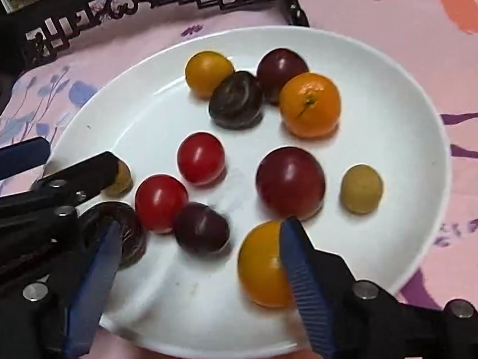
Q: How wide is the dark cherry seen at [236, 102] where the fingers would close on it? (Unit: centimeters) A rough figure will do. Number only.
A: 4
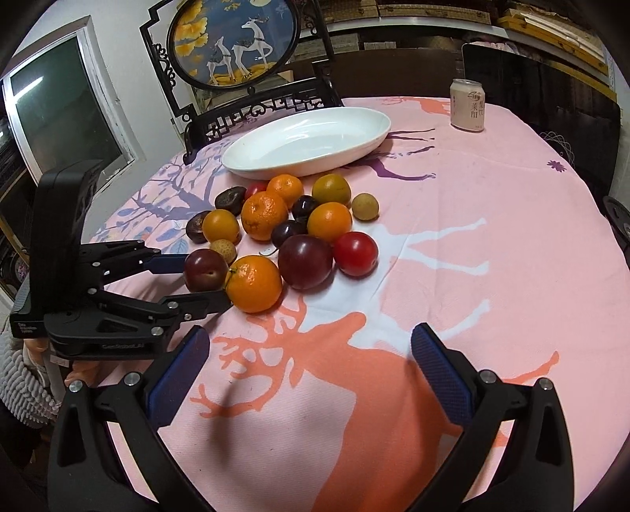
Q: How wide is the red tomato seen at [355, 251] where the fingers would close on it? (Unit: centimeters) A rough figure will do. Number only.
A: 3
